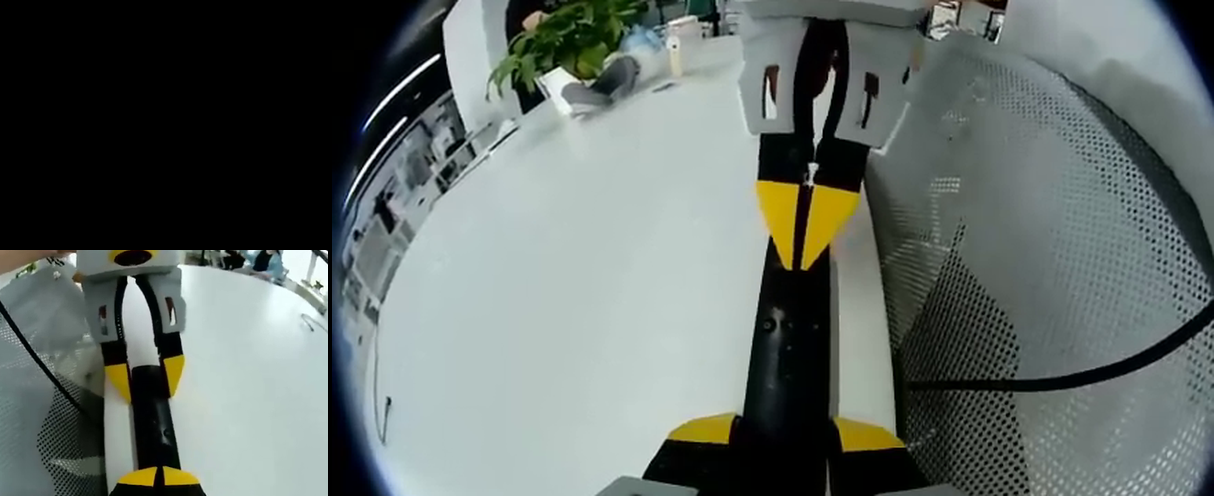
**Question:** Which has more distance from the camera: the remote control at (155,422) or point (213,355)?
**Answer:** point (213,355)

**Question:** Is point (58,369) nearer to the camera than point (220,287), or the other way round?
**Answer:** point (58,369)

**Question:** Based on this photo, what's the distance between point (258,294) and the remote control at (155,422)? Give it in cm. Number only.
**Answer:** 57.9

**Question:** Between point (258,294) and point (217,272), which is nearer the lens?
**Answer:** point (258,294)

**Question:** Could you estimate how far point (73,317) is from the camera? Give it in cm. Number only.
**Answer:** 19.6

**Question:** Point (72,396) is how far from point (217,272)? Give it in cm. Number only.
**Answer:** 71.2

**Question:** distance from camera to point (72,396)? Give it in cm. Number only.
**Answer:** 16.7

